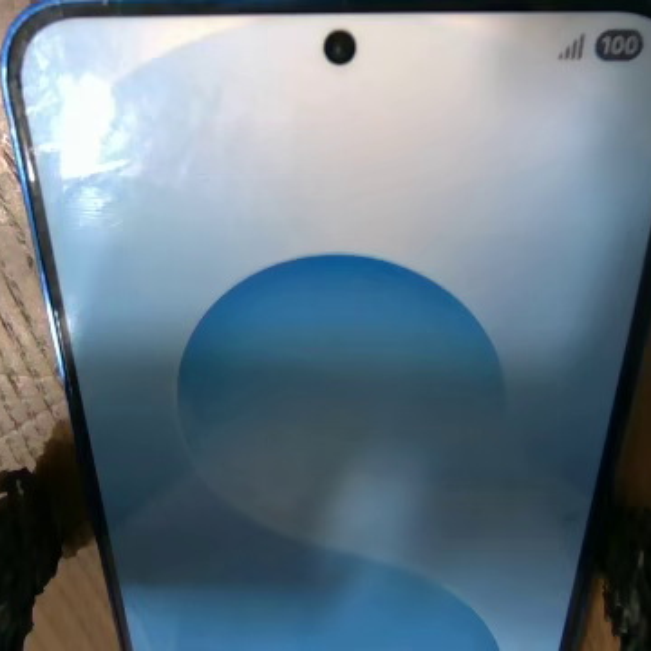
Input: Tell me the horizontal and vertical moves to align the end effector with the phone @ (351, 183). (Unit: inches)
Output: right by 0.1, up by 2.3
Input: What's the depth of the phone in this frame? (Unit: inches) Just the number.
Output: 2.7
